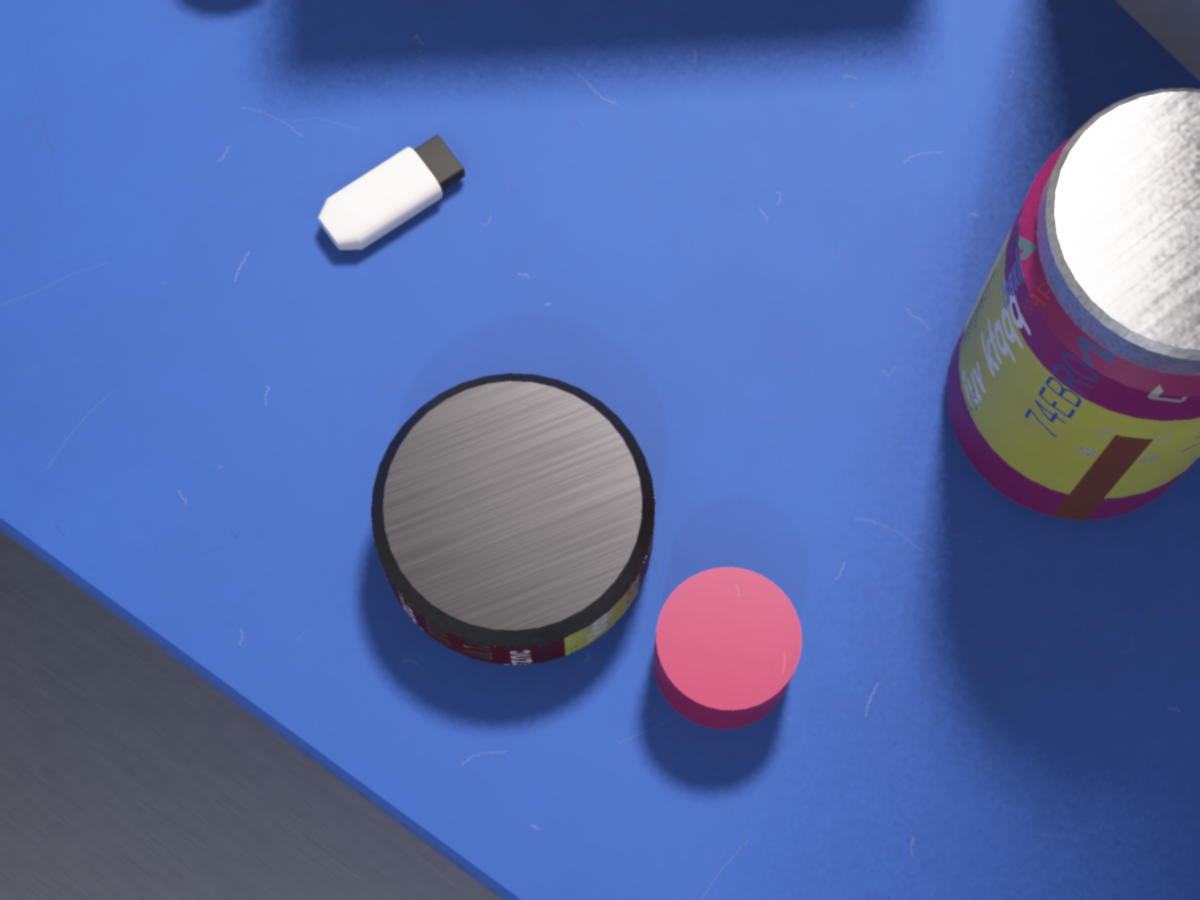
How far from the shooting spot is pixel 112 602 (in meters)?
0.634

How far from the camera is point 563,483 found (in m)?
0.609

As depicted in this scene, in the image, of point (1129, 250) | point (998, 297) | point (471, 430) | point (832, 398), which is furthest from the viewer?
point (832, 398)

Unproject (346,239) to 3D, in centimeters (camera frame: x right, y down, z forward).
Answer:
(-8.2, -6.8, 66.0)

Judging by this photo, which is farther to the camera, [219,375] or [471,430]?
[219,375]

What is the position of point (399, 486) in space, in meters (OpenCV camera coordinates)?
(-0.060, 0.011, 0.609)

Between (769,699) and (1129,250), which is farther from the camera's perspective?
(769,699)

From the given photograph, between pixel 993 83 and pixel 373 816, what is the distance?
3.002 feet

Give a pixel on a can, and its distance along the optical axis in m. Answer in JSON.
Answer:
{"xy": [514, 518], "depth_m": 0.606}

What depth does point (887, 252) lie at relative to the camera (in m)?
0.669

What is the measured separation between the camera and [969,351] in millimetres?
608

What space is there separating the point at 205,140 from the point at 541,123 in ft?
0.368

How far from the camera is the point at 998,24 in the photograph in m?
0.695

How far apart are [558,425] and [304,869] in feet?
2.997

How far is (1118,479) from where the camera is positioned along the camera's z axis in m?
0.594

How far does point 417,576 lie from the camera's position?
0.600 metres

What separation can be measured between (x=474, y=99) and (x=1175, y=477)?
25.9 centimetres

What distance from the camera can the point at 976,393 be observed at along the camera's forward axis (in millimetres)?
607
